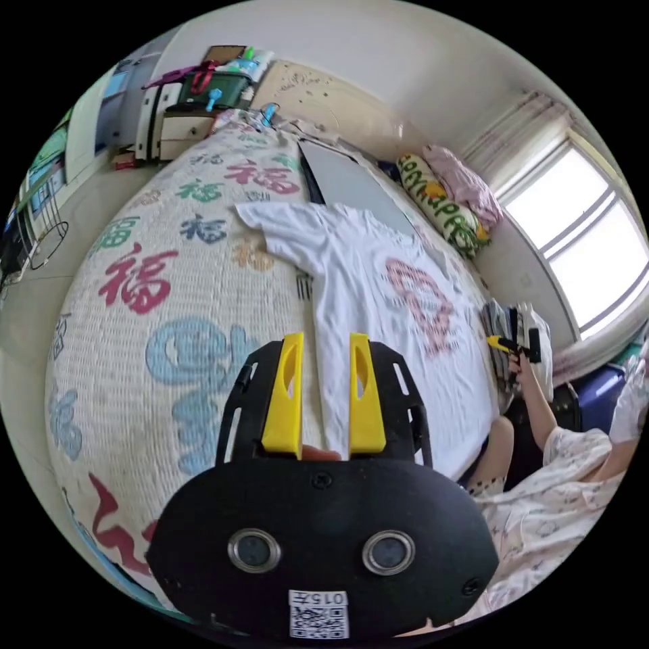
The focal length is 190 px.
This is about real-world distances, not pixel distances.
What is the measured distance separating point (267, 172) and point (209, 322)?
0.614m

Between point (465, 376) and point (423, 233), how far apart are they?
2.838 feet

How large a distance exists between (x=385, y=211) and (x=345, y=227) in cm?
41.5

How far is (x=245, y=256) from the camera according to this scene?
31.7cm

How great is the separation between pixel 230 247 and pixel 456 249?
1863mm

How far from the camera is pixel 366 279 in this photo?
1.394 feet

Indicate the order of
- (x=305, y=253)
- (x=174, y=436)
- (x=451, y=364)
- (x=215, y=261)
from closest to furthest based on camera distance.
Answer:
1. (x=174, y=436)
2. (x=215, y=261)
3. (x=305, y=253)
4. (x=451, y=364)

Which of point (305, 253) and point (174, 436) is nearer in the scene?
point (174, 436)

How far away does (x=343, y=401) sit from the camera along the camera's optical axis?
28.0 centimetres

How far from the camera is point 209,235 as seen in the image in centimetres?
30.3

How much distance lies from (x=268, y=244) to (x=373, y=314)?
0.843 ft

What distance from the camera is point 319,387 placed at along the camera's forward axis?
283 mm

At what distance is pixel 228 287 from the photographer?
28.2 centimetres

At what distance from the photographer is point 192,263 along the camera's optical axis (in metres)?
0.264

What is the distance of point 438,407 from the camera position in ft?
1.204

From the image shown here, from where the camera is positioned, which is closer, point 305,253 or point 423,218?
point 305,253

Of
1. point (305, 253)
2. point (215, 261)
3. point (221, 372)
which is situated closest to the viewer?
point (221, 372)

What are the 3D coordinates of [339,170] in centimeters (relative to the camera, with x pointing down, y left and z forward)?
(-83.4, -5.8, 78.9)

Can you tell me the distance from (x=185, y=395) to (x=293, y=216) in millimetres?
448

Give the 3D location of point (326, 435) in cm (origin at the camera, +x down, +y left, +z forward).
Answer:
(15.2, 0.1, 25.0)

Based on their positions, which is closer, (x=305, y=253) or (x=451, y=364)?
(x=305, y=253)

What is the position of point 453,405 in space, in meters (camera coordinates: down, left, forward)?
(0.192, -0.320, 0.397)

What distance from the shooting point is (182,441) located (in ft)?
0.533
